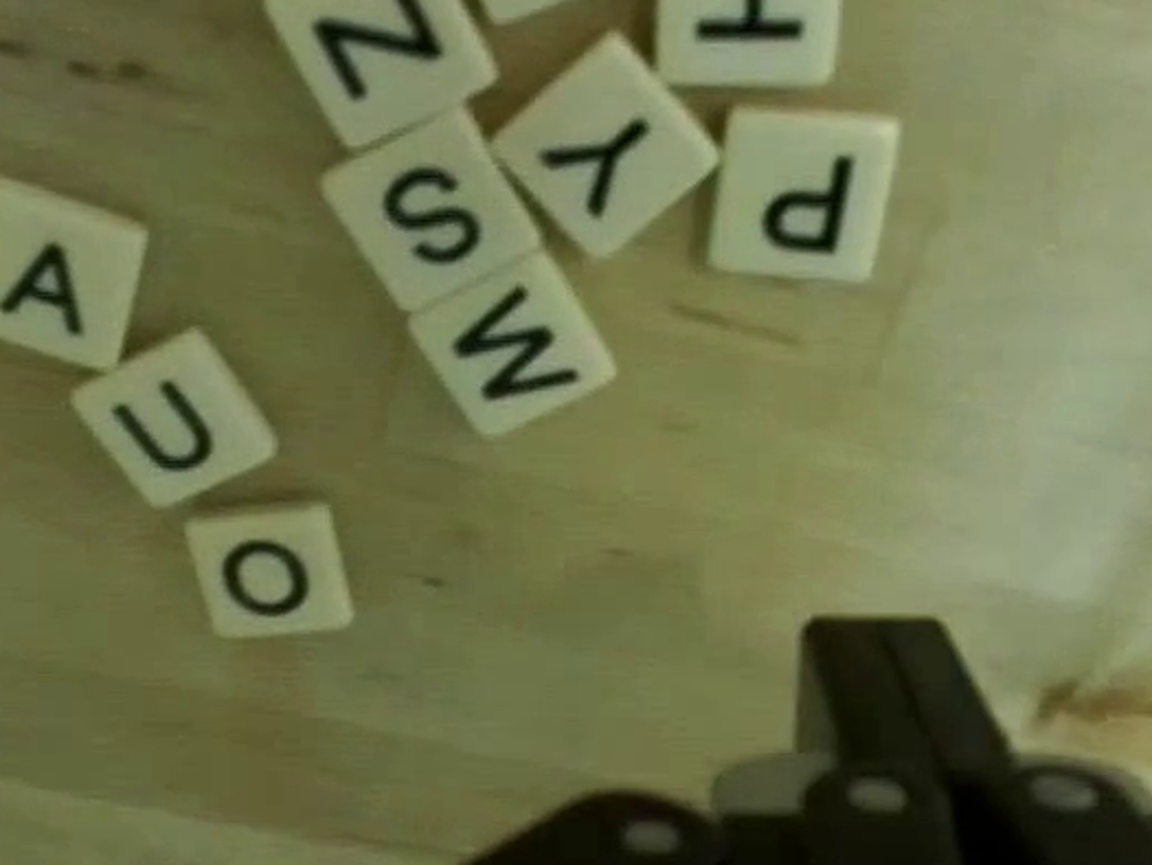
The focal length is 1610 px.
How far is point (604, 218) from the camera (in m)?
0.181
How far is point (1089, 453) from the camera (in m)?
0.202
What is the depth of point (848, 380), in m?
0.197
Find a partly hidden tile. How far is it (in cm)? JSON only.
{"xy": [608, 150], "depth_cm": 17.7}
